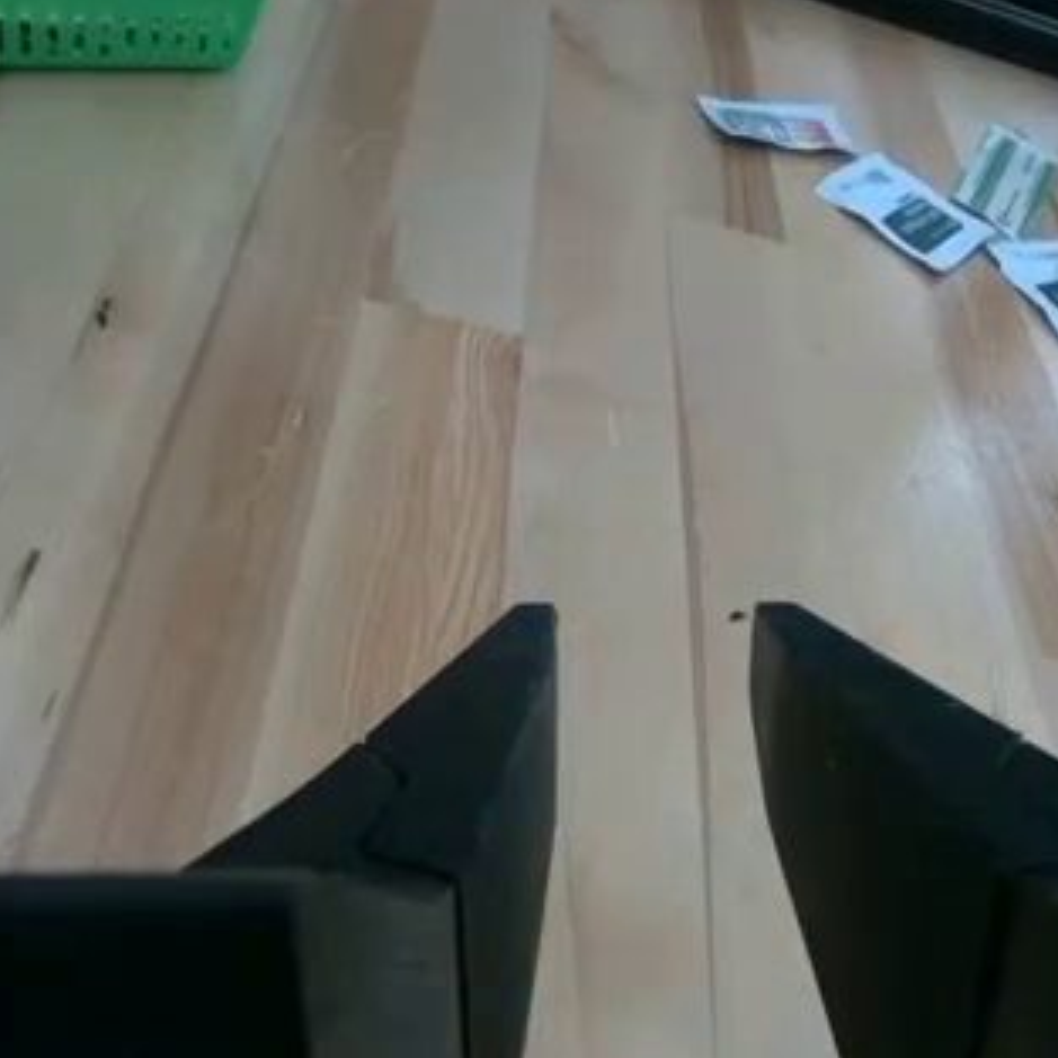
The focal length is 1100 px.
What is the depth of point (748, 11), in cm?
50.1
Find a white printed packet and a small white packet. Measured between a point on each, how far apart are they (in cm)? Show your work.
White printed packet: pixel (1008, 177), depth ≈ 45.5 cm
Small white packet: pixel (873, 187), depth ≈ 41.7 cm
Difference across the image ≈ 6.9 cm
Depth difference = 45.5 - 41.7 = 3.8 cm
Total distance = √(difference across the image² + depth difference²) = √(6.9² + 3.8²) = 7.9 cm
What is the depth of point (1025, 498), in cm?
31.8
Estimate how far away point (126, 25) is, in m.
0.32
